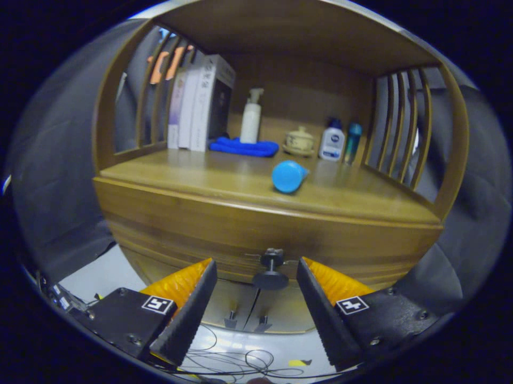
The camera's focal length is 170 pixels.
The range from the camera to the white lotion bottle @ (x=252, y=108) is 15.3 inches.
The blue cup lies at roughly 6.4 inches from the camera.
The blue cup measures 1.2 inches across.
